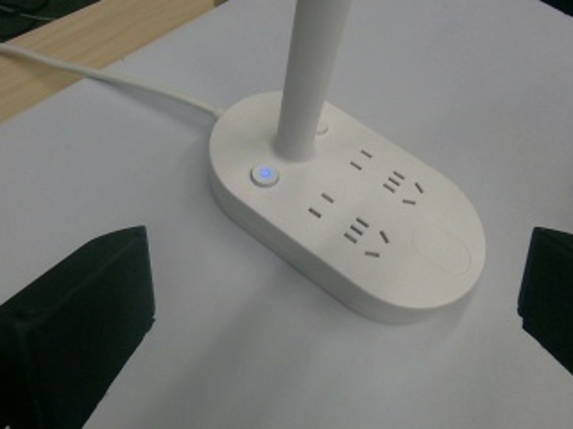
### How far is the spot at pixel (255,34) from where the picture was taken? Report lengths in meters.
Maybe 0.334 meters.

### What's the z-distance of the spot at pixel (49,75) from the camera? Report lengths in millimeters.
It's about 312 millimeters away.

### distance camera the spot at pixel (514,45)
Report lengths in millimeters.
That's 374 millimeters.

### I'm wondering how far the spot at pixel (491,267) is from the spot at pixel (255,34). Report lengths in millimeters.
My estimate is 262 millimeters.

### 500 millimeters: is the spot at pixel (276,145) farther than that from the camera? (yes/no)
no

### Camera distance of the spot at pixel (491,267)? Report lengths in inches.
About 9.8 inches.

